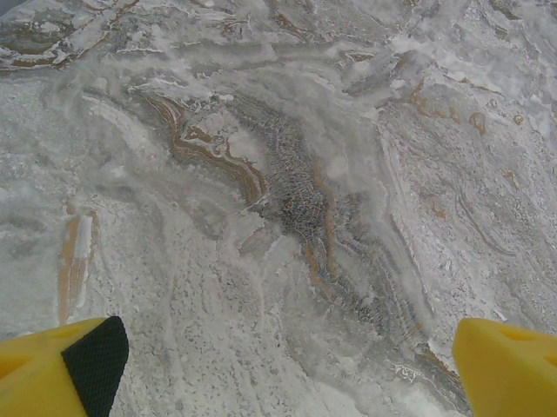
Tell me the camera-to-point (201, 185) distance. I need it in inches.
Its depth is about 6.8 inches.
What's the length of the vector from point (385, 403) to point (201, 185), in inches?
Best guess: 5.6 inches.
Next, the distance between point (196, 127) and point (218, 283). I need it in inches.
About 3.2 inches, straight-line.
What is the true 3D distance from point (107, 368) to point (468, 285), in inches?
My estimate is 7.3 inches.
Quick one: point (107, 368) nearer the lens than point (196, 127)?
yes
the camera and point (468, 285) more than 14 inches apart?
no
